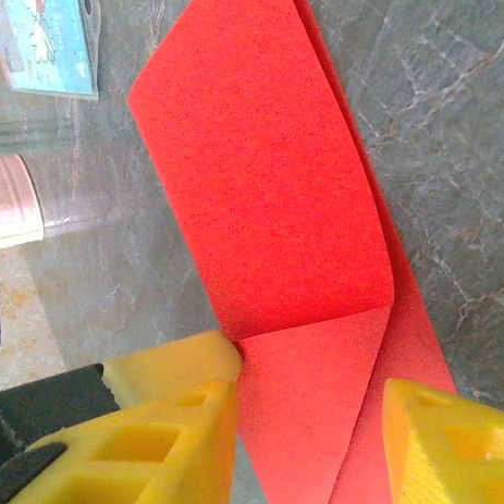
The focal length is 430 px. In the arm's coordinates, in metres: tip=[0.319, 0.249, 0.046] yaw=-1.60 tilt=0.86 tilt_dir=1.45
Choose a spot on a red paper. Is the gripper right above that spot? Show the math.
Red paper: at (238, 103)
Spot straight below the gripper: (393, 348)
Offset right in the image ≈ -0.062 m
Offset up in the image ≈ 0.057 m
Image right, in the arm's axes = (cos(yaw), sin(yaw)) = (cos(-1.60), sin(-1.60)) = (-0.029, -1.000)
Image up, in the arm's axes = (-sin(yaw), cos(yaw)) = (1.000, -0.029)
Move = offset right × image right + offset up × image up = -0.062 × (-0.029, -1.000) + 0.057 × (1.000, -0.029) = (0.059, 0.060) m
Goal = tip + move = (0.319, 0.249) + (0.059, 0.060) = (0.378, 0.309) m
Length of the move = √(0.059² + 0.060²) = 0.084 m
Lined up (within 0.02 m)? 0.084 ≥ 0.02, so no
